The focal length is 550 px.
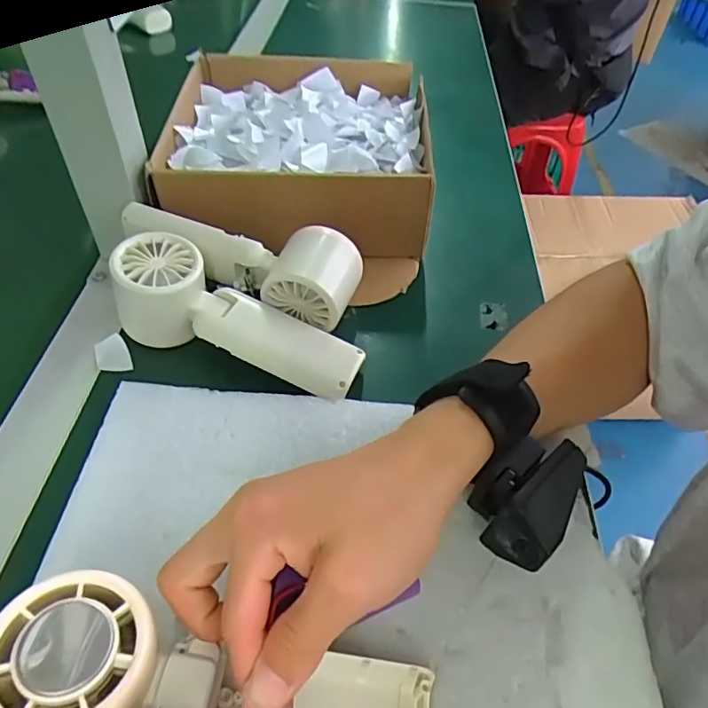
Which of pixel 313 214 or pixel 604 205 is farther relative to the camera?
pixel 604 205

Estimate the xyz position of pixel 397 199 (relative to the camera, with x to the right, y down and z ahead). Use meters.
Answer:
(0.030, -0.108, 0.380)

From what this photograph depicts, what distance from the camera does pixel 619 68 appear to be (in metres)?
1.258

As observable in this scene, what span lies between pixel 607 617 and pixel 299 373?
202 millimetres

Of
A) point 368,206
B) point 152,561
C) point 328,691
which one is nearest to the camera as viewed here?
point 328,691

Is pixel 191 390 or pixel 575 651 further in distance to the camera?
pixel 191 390

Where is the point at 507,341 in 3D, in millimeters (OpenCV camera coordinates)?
(88, -7, 314)

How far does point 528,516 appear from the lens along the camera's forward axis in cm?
23.8

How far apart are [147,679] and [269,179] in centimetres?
29.7

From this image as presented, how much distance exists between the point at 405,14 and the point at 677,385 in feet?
3.145

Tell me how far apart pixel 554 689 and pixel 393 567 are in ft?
0.338

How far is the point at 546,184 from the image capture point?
74.54 inches

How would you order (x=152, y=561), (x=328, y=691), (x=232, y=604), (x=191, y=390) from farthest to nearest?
1. (x=191, y=390)
2. (x=152, y=561)
3. (x=328, y=691)
4. (x=232, y=604)

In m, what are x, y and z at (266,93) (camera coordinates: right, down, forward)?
(-0.078, -0.231, 0.485)

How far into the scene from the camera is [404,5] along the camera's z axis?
39.64 inches

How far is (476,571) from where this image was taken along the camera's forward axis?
0.265m

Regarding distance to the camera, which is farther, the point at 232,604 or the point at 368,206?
the point at 368,206

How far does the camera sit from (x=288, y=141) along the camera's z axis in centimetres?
41.7

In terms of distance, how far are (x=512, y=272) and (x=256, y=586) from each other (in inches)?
12.35

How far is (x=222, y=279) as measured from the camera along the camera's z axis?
38.3 cm

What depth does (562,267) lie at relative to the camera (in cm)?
115.0

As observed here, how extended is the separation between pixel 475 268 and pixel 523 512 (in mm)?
242

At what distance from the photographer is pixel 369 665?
0.229 m
